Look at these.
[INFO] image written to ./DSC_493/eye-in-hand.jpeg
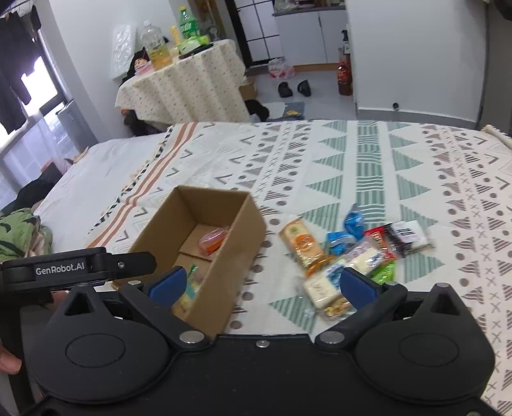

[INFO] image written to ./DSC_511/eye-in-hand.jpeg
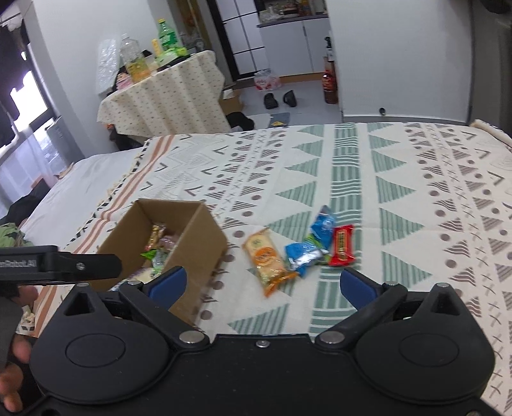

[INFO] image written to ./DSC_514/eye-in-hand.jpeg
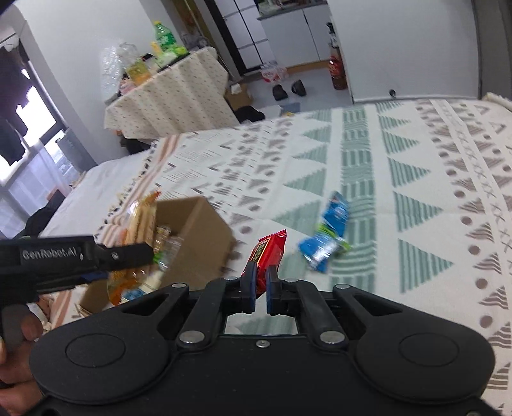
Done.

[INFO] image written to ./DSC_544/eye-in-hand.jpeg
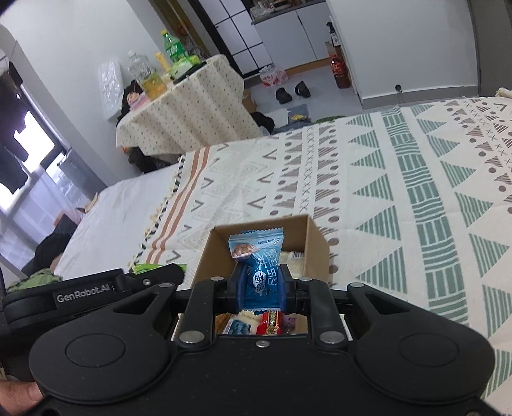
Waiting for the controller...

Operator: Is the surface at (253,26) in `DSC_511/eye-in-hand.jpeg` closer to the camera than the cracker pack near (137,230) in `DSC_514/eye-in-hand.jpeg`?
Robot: no
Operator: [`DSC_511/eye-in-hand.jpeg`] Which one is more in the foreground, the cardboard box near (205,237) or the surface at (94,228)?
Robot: cardboard box near (205,237)
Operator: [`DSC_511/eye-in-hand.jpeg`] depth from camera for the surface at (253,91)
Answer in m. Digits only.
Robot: 2.495
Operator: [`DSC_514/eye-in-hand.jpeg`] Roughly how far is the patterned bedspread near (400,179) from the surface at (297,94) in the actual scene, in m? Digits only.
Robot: 1.826
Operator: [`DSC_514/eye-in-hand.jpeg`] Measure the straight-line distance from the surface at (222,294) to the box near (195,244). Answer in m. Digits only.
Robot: 0.194
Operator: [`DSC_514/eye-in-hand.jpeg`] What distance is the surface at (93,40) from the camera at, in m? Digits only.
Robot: 1.115
